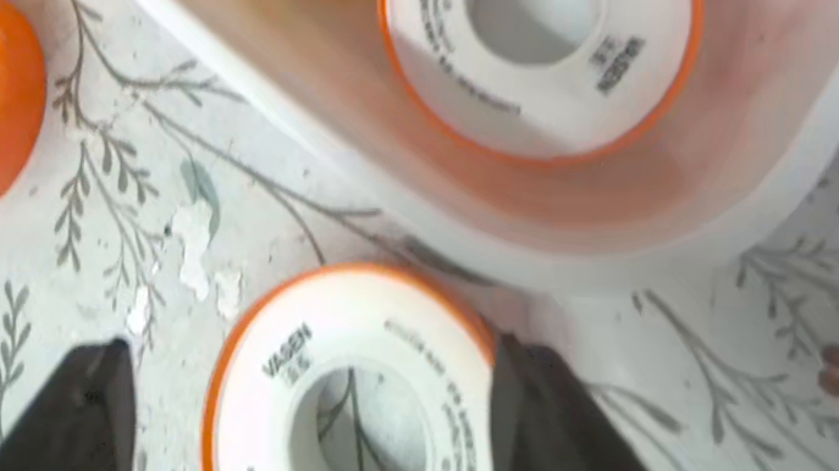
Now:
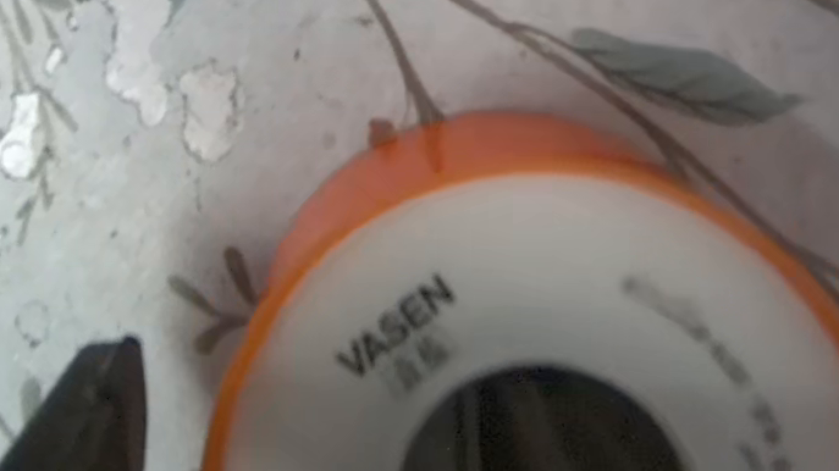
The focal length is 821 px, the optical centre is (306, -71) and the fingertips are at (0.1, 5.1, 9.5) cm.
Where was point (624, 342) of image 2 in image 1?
[387, 353]
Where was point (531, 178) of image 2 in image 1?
[345, 276]
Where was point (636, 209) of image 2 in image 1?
[392, 288]
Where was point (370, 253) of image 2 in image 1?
[274, 314]
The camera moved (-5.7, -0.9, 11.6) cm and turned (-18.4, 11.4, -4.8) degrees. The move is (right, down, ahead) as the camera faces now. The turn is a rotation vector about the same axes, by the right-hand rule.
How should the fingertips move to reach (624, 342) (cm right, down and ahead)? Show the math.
Same point in image 1: (387, 353)
Lens distortion: small
Without the rotation = (387, 353) rotated by (18.4, -11.4, 4.8) degrees = (200, 56)
Disparity in x = 200 - 624 = -424 px
Pixels from centre = 200 - 306 = -106 px
Depth = (focal length · move right - pixels from centre · move ahead) / disparity = (821 · (-5.7) - (-106) · 11.6) / (-424) = (-4679.7 - (-1229.6)) / (-424) = -3450.1 / (-424) = 8.1 cm
Right of the camera ≈ 3.2 cm
Down from the camera ≈ 3.8 cm
From the fingertips = (right, down, depth) - fingertips = (3.2, 3.8, 8.1) - (0.1, 5.1, 9.5) = (3.1, -1.3, -1.4) cm
If I closed now, would that point be between the fingertips? maybe
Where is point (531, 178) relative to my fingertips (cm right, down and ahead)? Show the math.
Same point in image 1: (345, 276)
Lens distortion: small
Without the rotation = (345, 276) rotated by (18.4, -11.4, 4.8) degrees = (166, -9)
Disparity in x = 166 - 531 = -365 px
Pixels from centre = 166 - 306 = -140 px
Depth = (focal length · move right - pixels from centre · move ahead) / disparity = (821 · (-5.7) - (-140) · 11.6) / (-365) = (-4679.7 - (-1624)) / (-365) = -3055.7 / (-365) = 8.4 cm
Right of the camera = (x - centre x) · depth / focal length = (531 - 306) · 8.4 / 821 = 2.3 cm
Down from the camera = (y - centre y) · depth / focal length = (178 - (-71)) · 8.4 / 821 = 2.5 cm
From the fingertips = (right, down, depth) - fingertips = (2.3, 2.5, 8.4) - (0.1, 5.1, 9.5) = (2.2, -2.6, -1.1) cm
If I closed now, would that point be between the fingertips? no
